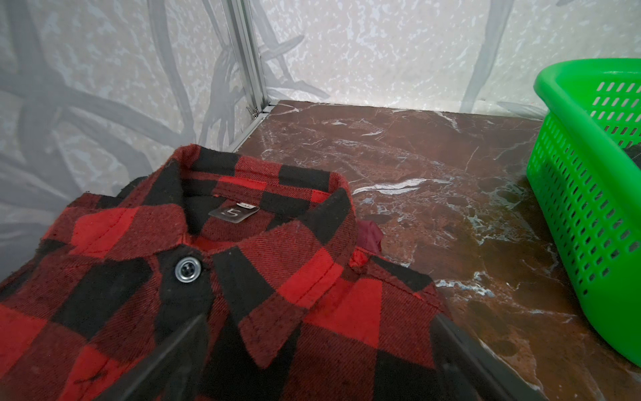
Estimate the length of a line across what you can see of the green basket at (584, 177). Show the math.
Actual size ≈ 21.7 cm
Opposite edges: (583, 59), (583, 311)
Size in the image = 311 - 59 = 252 px
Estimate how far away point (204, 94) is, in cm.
35.8
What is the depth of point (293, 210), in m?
0.167
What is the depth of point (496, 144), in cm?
29.9
